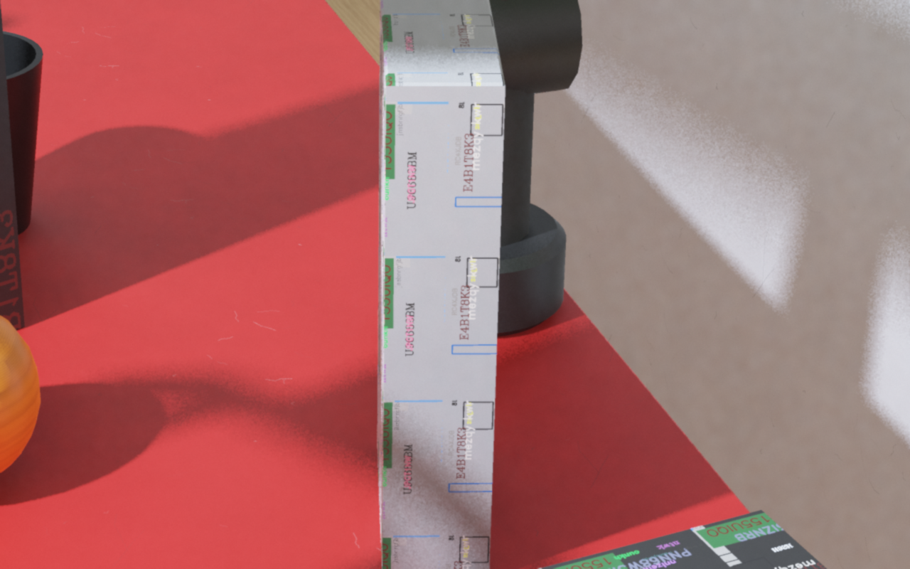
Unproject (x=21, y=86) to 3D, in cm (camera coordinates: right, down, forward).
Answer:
(-18.5, -8.4, 96.1)

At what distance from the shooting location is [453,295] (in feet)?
2.356

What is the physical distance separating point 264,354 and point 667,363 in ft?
3.043

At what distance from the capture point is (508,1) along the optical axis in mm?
873

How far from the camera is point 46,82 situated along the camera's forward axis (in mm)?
1161

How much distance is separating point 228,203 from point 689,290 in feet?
2.495

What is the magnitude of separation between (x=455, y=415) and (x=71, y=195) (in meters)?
0.359

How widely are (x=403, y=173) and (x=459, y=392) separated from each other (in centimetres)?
8.1

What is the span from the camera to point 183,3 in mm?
1273

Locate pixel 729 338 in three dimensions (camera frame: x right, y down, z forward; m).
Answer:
(0.205, 0.040, 1.678)

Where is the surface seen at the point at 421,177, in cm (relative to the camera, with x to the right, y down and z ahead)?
(-1.0, -3.3, 69.9)

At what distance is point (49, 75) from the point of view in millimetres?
1170

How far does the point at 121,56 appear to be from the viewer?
119.7 centimetres

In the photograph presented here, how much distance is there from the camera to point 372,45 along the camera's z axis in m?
3.010

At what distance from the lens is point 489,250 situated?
2.334 feet

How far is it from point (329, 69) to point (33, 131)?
240 millimetres

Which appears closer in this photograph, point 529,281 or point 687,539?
point 687,539

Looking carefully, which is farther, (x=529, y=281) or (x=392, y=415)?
(x=529, y=281)

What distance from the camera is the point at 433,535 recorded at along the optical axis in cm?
75.9

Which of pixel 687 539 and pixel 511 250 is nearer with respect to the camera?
pixel 687 539

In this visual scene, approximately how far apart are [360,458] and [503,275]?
0.112 metres
